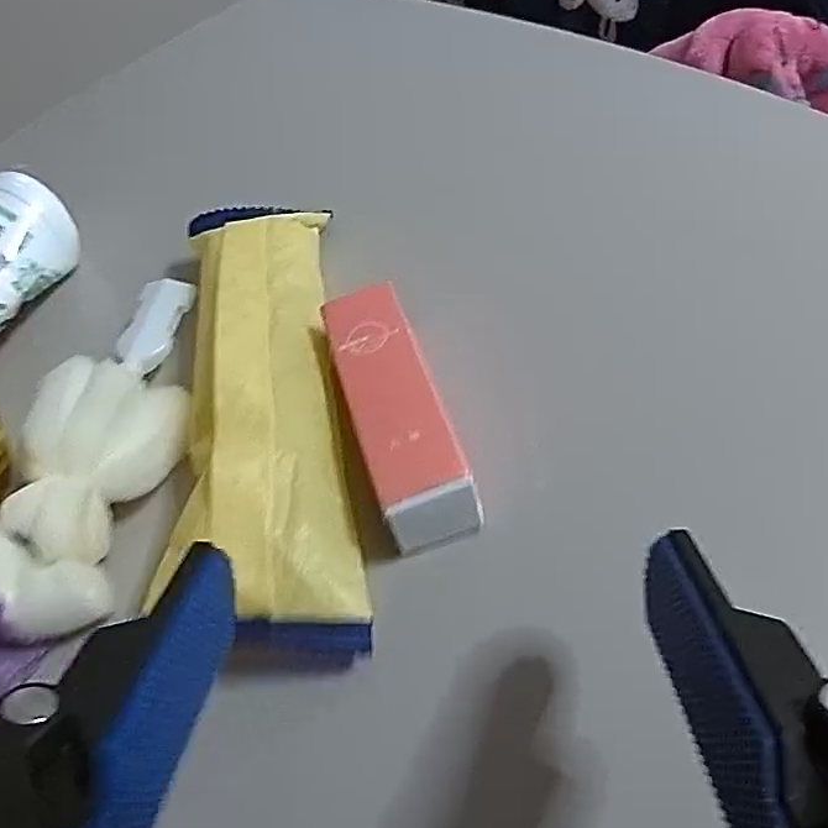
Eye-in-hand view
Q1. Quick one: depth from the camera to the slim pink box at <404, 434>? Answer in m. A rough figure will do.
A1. 0.16 metres.

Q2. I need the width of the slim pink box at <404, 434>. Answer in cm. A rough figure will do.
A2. 2 centimetres.

